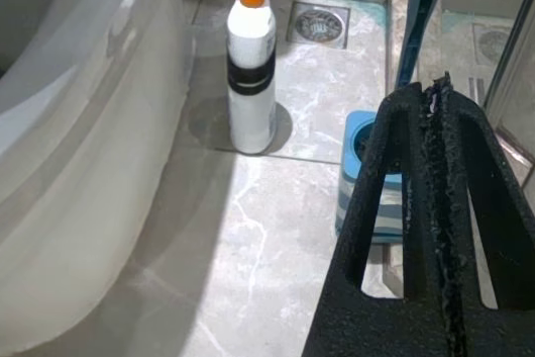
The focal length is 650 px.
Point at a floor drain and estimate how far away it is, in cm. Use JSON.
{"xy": [318, 24], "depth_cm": 112.0}
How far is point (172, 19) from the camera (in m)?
0.88
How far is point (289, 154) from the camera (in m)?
0.95
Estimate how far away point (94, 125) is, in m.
0.57
